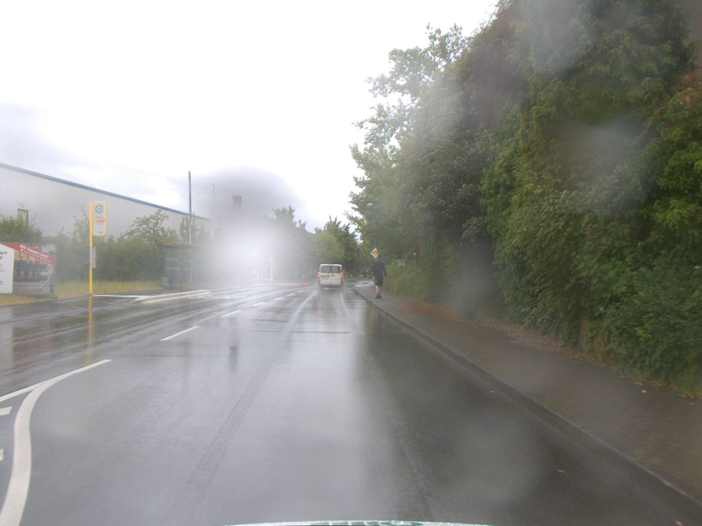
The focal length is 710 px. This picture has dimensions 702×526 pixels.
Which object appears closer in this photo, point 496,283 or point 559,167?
point 559,167

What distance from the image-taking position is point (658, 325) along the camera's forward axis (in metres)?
8.19

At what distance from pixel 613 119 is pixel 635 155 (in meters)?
0.82

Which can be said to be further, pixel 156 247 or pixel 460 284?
pixel 156 247

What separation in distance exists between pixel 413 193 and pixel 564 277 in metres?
7.03

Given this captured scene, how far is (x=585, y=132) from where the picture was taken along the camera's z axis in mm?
10763

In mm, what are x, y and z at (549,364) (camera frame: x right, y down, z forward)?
(2721, 1324, 9821)

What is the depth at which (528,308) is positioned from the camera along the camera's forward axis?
37.9 feet

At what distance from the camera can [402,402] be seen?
7.90 meters

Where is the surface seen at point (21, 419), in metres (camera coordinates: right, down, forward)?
(-3.03, 1.37, 6.42)

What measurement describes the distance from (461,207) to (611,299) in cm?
663

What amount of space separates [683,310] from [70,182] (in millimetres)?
38534

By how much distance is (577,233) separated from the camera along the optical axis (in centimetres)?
1036

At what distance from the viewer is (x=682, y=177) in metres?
9.11

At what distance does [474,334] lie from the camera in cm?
1384

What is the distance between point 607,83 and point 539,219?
2.34 metres

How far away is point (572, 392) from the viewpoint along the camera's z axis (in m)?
7.86

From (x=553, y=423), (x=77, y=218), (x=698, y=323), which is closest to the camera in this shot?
(x=553, y=423)

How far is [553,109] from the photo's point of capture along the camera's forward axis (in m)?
10.8

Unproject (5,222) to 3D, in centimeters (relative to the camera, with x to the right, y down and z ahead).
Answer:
(-1470, -167, 2969)

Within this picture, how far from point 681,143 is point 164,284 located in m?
34.1

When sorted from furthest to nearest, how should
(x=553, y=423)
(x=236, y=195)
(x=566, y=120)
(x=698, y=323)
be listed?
(x=236, y=195)
(x=566, y=120)
(x=698, y=323)
(x=553, y=423)

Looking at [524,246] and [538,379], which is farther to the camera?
[524,246]
